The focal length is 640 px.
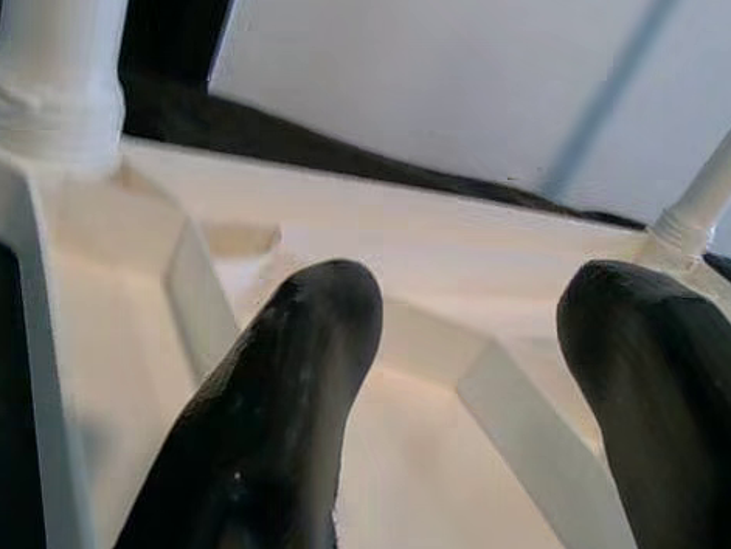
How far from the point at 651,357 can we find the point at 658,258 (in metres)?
0.464

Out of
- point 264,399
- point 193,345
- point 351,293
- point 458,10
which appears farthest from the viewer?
point 458,10

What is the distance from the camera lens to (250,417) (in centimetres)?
6.2

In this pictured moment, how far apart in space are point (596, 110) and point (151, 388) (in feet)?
1.597

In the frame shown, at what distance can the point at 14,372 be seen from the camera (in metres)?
0.198

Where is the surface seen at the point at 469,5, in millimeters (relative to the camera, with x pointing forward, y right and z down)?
(474, 80, -206)

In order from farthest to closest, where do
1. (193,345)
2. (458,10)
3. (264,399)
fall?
(458,10), (193,345), (264,399)

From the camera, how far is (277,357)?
0.069m

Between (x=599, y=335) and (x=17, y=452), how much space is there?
0.521ft

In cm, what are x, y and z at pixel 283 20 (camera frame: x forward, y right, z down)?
(44.2, -5.7, -17.7)

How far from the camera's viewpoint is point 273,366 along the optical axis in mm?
68

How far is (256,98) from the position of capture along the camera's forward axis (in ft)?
1.524

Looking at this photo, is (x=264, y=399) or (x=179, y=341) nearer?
(x=264, y=399)

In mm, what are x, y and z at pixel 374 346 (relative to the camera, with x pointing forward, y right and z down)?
(99, 2, 11)

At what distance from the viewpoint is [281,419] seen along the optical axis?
62mm

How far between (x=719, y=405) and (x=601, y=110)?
21.94 inches

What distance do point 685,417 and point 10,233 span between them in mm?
237

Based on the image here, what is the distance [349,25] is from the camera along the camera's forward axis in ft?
1.497

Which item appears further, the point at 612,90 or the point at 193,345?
the point at 612,90

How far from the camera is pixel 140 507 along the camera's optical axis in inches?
2.49

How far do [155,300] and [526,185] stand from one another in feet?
1.381

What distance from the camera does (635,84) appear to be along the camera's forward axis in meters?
0.558
